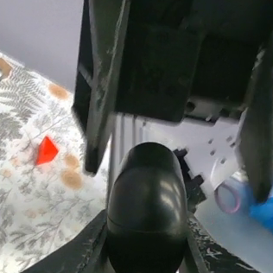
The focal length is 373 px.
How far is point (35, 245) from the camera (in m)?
0.469
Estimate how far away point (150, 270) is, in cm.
11.0
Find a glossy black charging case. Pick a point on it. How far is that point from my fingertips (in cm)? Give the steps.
Where the fingertips would meet: pixel (145, 219), depth ≈ 14.9 cm
Glossy black charging case: pixel (146, 204), depth ≈ 10.2 cm
Ahead = object depth − fingertip depth = 10.2 − 14.9 = -4.7 cm
Right of the fingertips ≈ 0.1 cm
Down from the fingertips ≈ -1.0 cm
Total distance = √(ahead² + right² + down²) = √((-4.7)² + 0.1² + (-1.0)²) = 4.8 cm
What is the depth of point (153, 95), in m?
0.200
